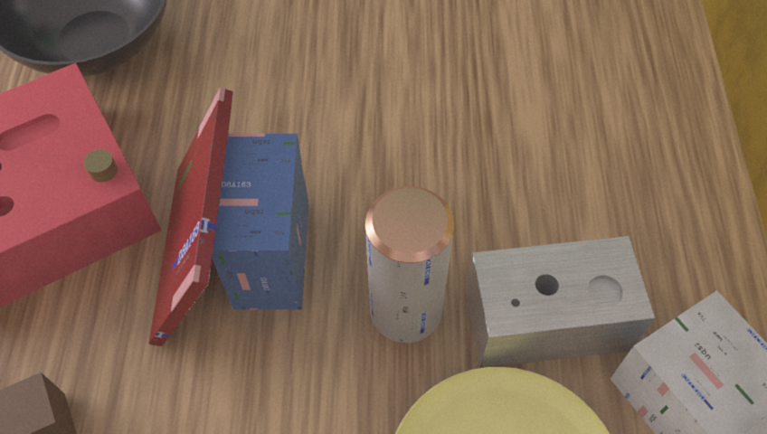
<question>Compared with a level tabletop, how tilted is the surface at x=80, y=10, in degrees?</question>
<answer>10</answer>
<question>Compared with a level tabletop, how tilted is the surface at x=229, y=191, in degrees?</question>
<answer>0</answer>
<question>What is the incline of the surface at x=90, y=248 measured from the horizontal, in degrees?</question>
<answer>90</answer>
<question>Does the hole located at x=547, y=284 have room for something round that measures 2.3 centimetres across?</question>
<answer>No</answer>
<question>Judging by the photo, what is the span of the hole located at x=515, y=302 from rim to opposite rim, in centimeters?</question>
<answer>0.6</answer>
